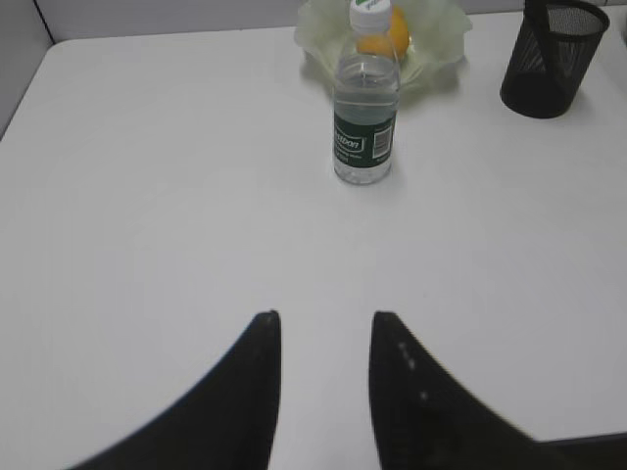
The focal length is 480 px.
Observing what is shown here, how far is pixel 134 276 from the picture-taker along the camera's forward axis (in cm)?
41.3

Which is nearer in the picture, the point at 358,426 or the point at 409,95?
the point at 358,426

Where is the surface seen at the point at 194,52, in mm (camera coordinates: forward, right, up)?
(646, -159, 222)

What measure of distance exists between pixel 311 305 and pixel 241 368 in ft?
1.002

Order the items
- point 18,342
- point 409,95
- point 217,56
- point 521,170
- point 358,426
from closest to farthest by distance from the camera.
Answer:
point 358,426, point 18,342, point 521,170, point 409,95, point 217,56

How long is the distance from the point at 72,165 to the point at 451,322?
1.327 feet

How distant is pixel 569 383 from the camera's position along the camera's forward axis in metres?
0.348

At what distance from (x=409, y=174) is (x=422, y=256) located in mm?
101

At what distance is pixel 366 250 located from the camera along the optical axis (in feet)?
1.401

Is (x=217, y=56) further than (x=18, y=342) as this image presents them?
Yes

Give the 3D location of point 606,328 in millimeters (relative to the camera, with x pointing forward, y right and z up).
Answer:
(375, 226, -85)

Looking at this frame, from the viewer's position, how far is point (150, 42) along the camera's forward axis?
663mm

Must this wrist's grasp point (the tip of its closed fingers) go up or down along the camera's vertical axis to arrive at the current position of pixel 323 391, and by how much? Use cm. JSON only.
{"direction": "down", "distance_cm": 8.8}

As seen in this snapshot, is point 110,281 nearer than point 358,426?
No

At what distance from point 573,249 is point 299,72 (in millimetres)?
373

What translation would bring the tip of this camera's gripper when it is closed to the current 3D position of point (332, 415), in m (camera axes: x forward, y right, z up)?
(0.215, 0.010, -0.101)

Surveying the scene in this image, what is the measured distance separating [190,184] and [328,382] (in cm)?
24.4

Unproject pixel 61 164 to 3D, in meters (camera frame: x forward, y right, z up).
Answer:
(0.506, -0.263, 0.056)

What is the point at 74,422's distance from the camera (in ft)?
1.101

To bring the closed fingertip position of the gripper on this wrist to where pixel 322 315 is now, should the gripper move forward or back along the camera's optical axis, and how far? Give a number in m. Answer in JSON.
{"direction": "forward", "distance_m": 0.266}

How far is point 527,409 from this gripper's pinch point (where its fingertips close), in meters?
0.278

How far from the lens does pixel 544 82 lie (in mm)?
512

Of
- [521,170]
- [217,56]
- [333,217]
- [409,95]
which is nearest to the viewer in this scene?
[333,217]

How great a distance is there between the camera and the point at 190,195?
18.68 inches

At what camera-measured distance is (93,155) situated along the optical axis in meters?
0.515

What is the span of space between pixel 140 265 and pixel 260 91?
0.270 m

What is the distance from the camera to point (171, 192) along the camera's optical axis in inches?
18.81
